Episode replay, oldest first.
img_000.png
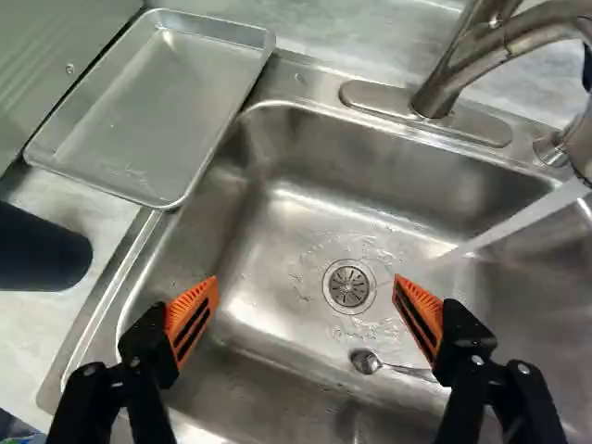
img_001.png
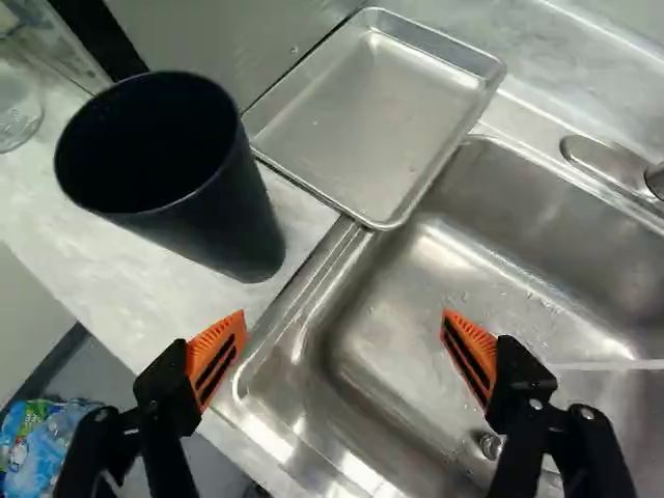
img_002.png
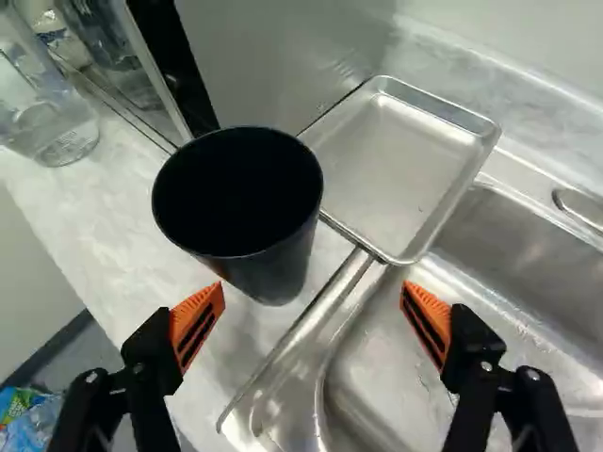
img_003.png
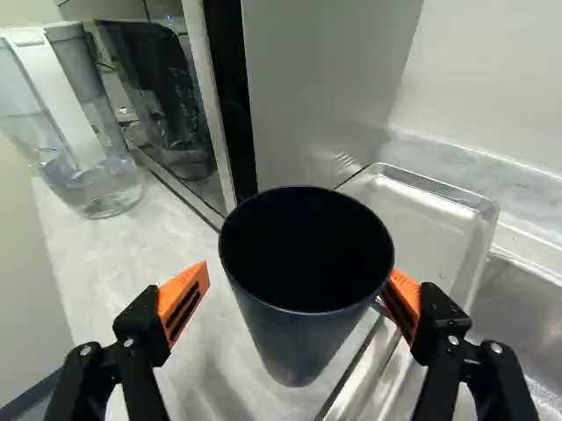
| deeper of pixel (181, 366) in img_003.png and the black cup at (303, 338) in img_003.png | pixel (181, 366) in img_003.png |
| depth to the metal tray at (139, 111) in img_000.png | 33.5 centimeters |
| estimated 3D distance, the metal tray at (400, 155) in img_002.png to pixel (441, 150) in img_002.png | 7.2 centimeters |
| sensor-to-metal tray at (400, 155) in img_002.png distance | 36.2 centimeters |
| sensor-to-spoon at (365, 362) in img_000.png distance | 40.9 centimeters |
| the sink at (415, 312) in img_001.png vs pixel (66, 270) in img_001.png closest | pixel (66, 270) in img_001.png |
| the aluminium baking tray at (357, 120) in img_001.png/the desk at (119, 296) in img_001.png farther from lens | the aluminium baking tray |
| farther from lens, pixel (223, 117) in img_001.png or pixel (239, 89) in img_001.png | pixel (239, 89) in img_001.png |
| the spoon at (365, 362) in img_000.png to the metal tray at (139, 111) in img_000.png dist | 57.0 centimeters |
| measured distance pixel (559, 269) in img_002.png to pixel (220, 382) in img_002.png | 50.9 centimeters |
